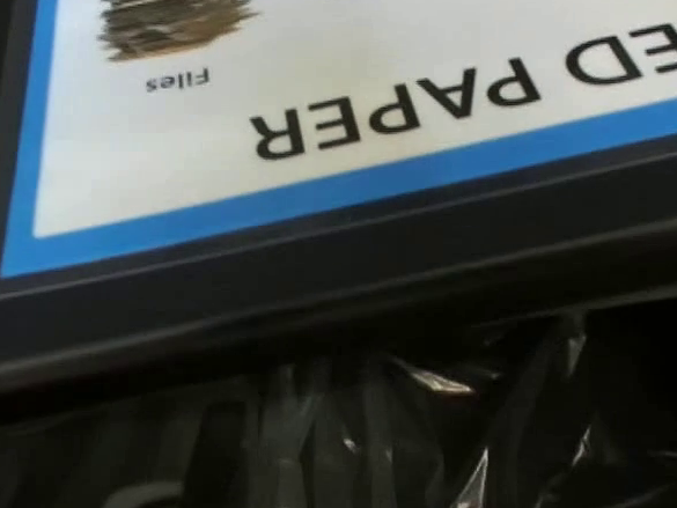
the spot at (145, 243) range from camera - 7.4 inches.
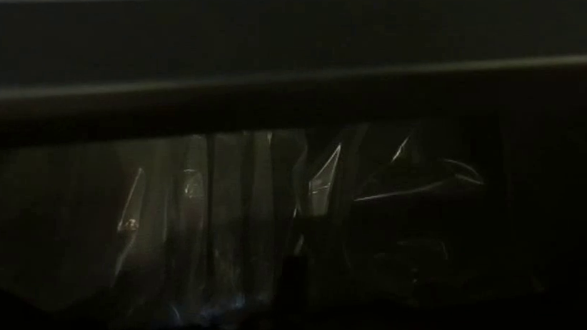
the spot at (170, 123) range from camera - 4.1 inches.
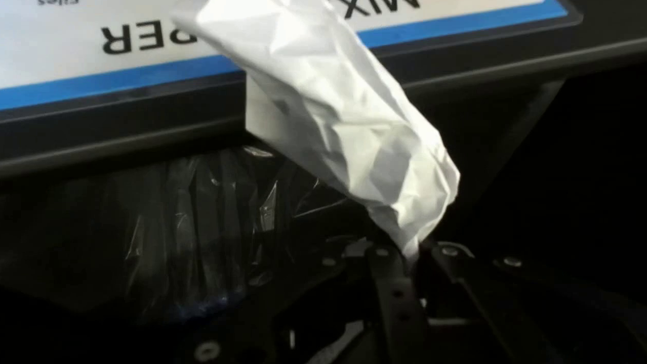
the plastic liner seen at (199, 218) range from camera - 20.4 inches.
